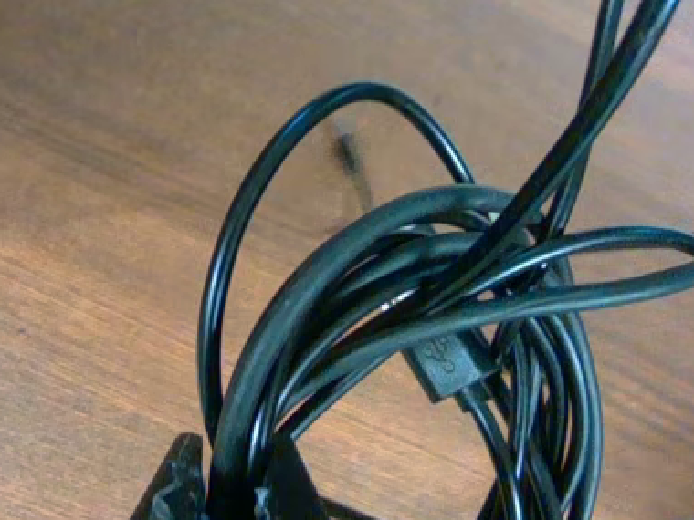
Q: Identify the one closer to the camera: the surface at (83,447) or the surface at (683,298).
A: surface at (83,447)
Q: Identify the one closer to the camera: the surface at (621,367) or the surface at (130,442).
A: surface at (130,442)
Q: Identify the one closer to the camera: the surface at (603,345) or the surface at (252,247).
A: surface at (252,247)
